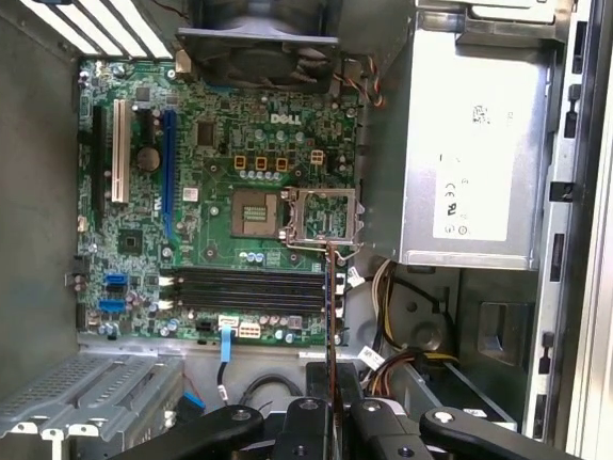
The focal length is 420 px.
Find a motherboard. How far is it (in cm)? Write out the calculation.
Pixel: (218, 192)
Edge pixels: (78, 197), (359, 212)
Apparent size = √((359 - 78)² + (212 - 197)²) = 281 px
Actual size ≈ 24.8 cm
Distance = focal length · actual size / apparent size = 420 · 24.8 / 281 = 37.1 cm
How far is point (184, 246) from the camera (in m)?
0.38
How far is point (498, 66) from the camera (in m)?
0.23
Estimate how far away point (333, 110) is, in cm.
37.0
